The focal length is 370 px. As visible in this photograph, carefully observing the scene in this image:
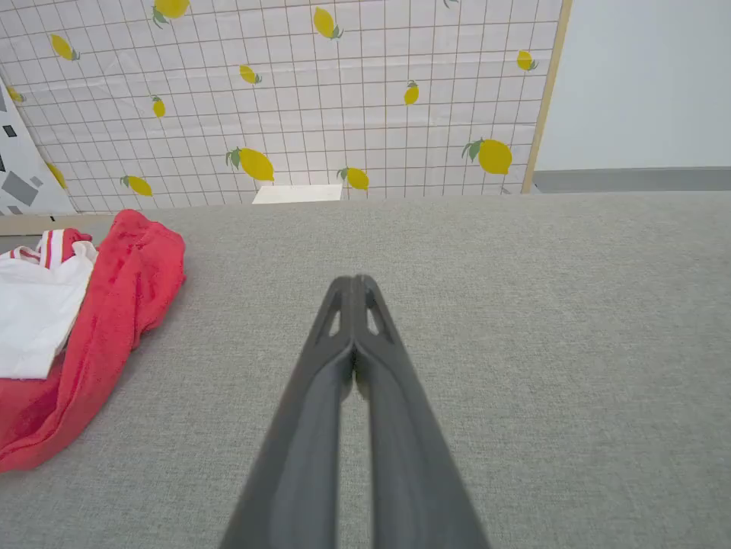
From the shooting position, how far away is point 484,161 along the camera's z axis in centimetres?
90.1

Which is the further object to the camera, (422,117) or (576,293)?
(422,117)

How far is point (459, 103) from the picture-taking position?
81.6cm

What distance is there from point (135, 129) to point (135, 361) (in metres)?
0.825

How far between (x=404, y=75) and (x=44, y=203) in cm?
106.3

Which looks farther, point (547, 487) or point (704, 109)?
point (704, 109)

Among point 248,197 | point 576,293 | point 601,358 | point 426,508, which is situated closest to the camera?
point 426,508

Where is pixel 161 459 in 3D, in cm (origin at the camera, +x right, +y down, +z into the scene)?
(-11.9, 10.8, 20.8)

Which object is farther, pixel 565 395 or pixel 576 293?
pixel 576 293

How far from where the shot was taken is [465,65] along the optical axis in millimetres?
768

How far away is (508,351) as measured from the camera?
253mm

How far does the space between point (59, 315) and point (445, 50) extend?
801 millimetres

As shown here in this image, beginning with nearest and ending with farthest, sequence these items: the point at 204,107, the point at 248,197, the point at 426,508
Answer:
the point at 426,508 < the point at 204,107 < the point at 248,197

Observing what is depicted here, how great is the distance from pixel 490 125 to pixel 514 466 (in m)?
0.807

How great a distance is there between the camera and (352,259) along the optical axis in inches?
13.21

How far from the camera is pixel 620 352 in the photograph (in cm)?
25.0

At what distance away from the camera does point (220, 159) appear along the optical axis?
90.1 centimetres

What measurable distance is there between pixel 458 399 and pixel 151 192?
1.021m

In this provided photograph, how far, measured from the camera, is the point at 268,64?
30.02 inches

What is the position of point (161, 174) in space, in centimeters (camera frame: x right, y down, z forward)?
(-54.1, -26.6, 93.0)

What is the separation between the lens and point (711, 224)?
1.224 feet

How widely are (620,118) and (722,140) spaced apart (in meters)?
0.316

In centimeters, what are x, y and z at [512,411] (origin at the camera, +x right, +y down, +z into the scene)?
(8.5, 7.9, 22.3)
